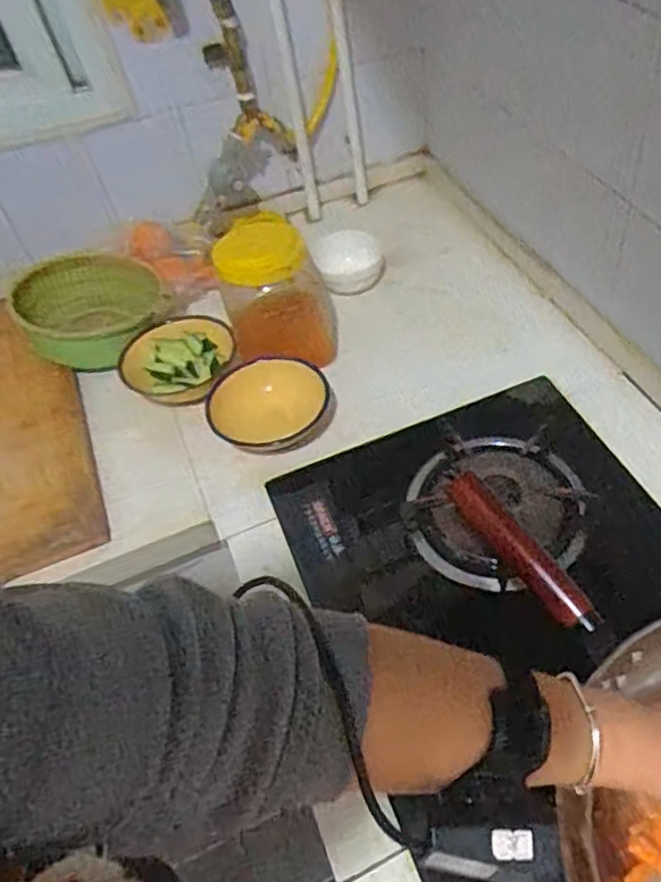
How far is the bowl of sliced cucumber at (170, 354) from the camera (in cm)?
94.6
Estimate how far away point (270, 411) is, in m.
0.861
